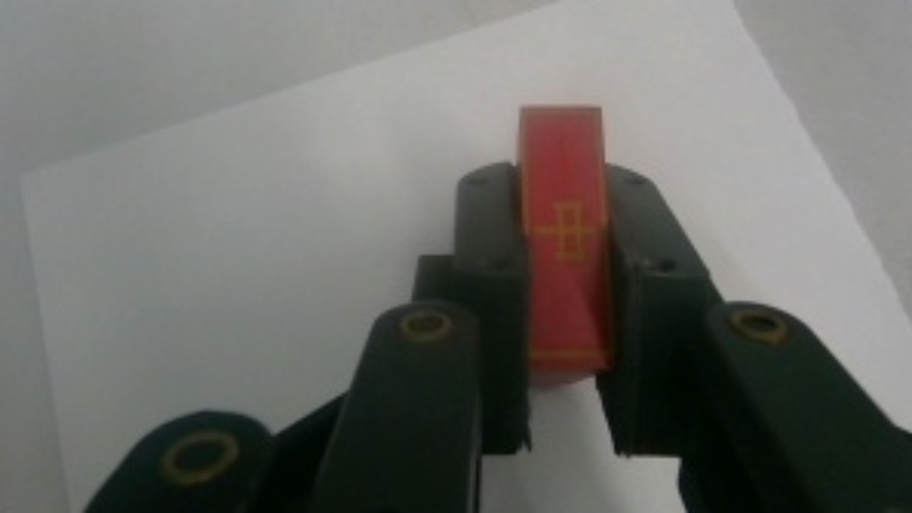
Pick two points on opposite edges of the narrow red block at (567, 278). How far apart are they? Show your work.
Actual span ≈ 3.8 cm
Endpoints: (559, 104), (572, 380)
Apparent span = √((572 − 559)² + (380 − 104)²) = 276 px
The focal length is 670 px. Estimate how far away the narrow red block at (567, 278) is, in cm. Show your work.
Distance from the camera = focal length × actual span / apparent span = 670 × 3.8 / 276 = 9.2 cm
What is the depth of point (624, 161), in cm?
13.0
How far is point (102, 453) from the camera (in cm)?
11.2
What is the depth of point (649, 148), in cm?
13.1
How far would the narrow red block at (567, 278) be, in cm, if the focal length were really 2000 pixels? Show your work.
Distance from the camera = focal length × actual span / apparent span = 2000 × 3.8 / 276 = 27.5 cm
